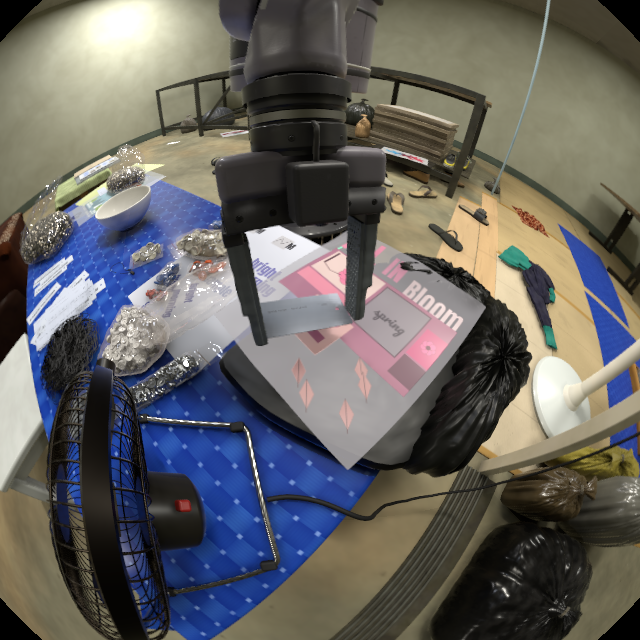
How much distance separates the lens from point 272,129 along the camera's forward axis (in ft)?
0.367

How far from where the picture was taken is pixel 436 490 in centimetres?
49.4

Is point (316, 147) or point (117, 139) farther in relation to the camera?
point (117, 139)

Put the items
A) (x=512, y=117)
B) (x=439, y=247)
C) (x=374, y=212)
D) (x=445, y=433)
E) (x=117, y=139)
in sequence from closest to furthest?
(x=374, y=212) → (x=445, y=433) → (x=439, y=247) → (x=512, y=117) → (x=117, y=139)

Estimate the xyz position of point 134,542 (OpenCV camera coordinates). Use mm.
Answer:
(-198, 238, 145)

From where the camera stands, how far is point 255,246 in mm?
423

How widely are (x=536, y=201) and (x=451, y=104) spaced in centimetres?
200.1

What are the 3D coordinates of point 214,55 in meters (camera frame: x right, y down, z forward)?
(-1.768, -4.432, 2.339)

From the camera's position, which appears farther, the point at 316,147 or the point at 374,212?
the point at 374,212

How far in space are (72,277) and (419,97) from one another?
469.6cm

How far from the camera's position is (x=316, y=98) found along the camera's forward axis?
0.331 feet

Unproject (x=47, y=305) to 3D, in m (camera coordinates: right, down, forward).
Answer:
(-0.568, -0.030, 0.312)

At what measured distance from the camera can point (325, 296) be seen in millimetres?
265

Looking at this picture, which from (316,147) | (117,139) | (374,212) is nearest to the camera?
(316,147)

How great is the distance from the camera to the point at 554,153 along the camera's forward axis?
1.958 meters

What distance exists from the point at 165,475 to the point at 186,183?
1820mm

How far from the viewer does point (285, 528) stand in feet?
0.612

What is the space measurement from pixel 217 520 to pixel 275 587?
3.59 inches

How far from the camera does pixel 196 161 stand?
1.691 metres

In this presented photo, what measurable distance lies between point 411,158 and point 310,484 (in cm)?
198.1

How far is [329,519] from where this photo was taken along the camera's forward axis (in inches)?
7.68

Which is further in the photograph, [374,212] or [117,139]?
[117,139]

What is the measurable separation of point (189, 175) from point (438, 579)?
239.0cm
